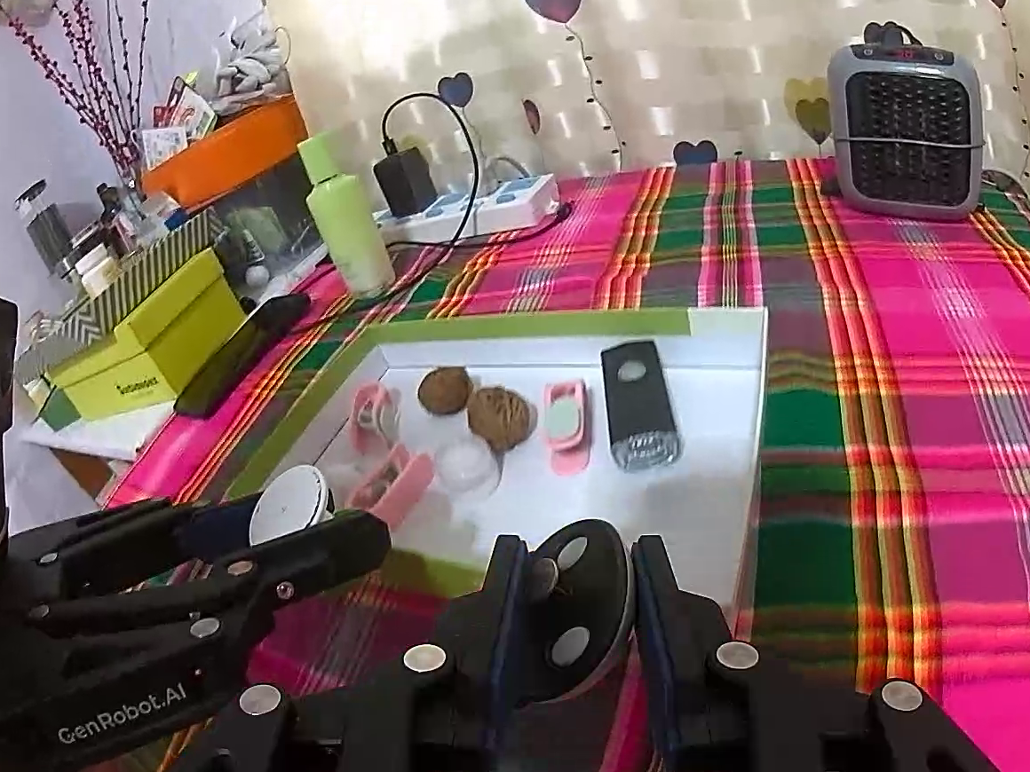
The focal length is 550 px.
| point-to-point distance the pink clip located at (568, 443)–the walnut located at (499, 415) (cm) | 3.9 |
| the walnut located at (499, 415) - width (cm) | 3.2 |
